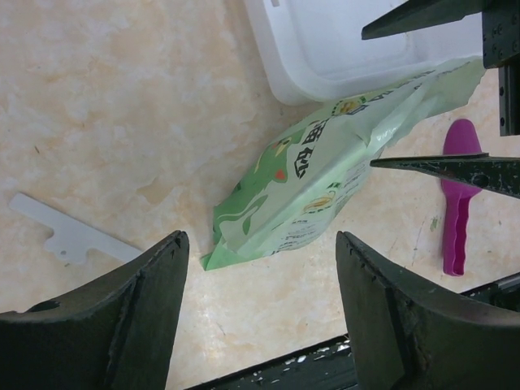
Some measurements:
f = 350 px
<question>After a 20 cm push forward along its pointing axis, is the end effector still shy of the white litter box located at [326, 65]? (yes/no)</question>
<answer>Yes.</answer>
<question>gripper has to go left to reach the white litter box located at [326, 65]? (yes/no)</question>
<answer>No.</answer>
